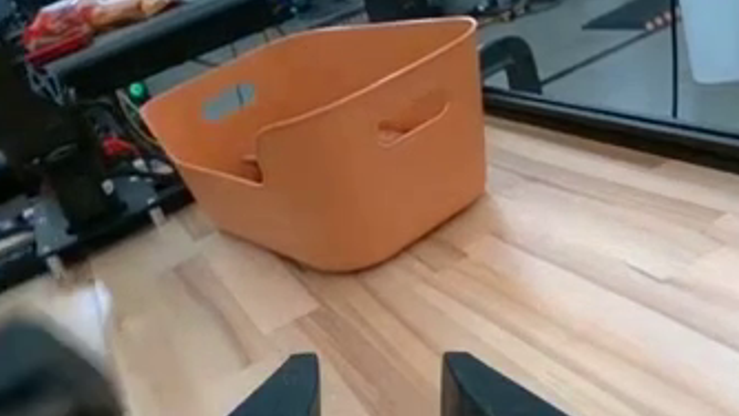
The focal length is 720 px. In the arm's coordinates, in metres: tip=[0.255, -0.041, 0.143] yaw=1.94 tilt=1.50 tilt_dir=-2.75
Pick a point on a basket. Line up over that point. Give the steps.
Basket: pixel (326, 153)
Spot straight below the gripper: below the picture
Gap right in the picture ~ -0.028 m
Gap up in the picture ~ 0.338 m
Picture right, in the arm's axes = (cos(yaw), sin(yaw)) = (cos(1.94), sin(1.94)) = (-0.361, 0.933)
Picture up, in the arm's axes = (-sin(yaw), cos(yaw)) = (-0.933, -0.361)
Move = gap right * picture right + gap up * picture up = -0.028 * (-0.361, 0.933) + 0.338 * (-0.933, -0.361) = (-0.305, -0.148) m
Target = tip + move = (0.255, -0.041) + (-0.305, -0.148) = (-0.050, -0.189) m
Length of the move = sqrt((-0.305)**2 + (-0.148)**2) = 0.339 m
Lined up before moving (within 0.02 m)? 0.339 >= 0.02, so no
